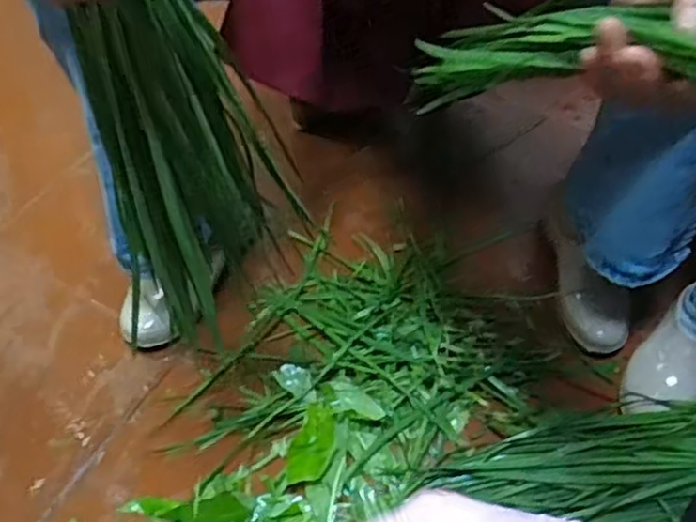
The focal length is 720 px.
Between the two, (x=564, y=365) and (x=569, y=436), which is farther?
(x=564, y=365)

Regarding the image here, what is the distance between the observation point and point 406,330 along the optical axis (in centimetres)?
84.5

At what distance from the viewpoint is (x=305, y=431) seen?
0.76m

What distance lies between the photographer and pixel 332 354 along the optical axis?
2.700ft

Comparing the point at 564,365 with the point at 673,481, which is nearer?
the point at 673,481

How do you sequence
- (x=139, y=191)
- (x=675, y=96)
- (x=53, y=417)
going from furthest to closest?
(x=53, y=417) > (x=139, y=191) > (x=675, y=96)

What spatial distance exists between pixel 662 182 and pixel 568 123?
0.36m

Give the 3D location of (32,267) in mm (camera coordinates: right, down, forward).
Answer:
(-374, 10, 903)

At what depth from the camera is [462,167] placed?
1088 millimetres

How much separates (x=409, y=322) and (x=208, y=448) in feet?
0.88

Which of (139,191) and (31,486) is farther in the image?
(31,486)

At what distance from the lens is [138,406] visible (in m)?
0.81

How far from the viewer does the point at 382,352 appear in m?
0.81

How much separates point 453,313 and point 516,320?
0.08 metres

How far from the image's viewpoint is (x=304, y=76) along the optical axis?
739mm

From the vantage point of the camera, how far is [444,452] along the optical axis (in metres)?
0.75

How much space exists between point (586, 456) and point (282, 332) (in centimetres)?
37.2

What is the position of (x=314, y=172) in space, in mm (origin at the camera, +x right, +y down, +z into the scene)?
(-41, -112, 949)

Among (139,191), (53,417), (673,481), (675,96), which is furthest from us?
(53,417)

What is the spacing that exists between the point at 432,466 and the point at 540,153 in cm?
49.8

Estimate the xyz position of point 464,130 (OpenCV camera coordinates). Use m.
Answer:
(0.174, -0.191, 1.078)

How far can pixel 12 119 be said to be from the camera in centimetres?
106.9

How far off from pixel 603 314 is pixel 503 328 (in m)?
0.12
